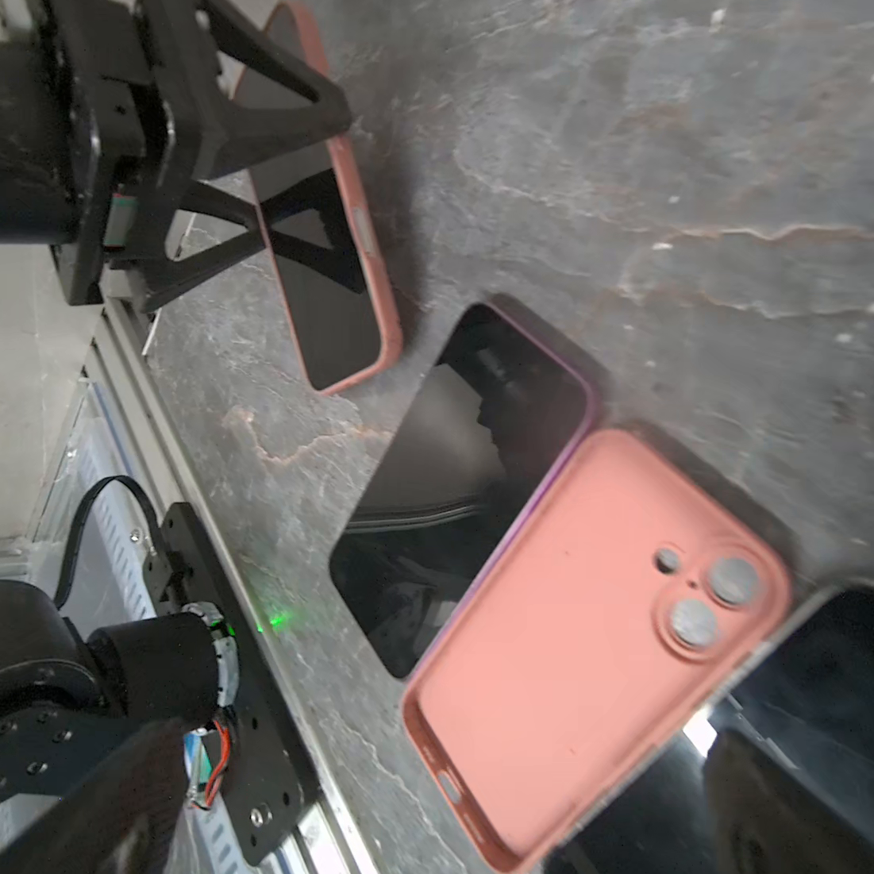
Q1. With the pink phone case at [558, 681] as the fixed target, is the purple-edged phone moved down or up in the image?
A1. down

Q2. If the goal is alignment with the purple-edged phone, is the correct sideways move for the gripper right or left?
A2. right

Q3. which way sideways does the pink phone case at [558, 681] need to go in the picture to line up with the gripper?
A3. left

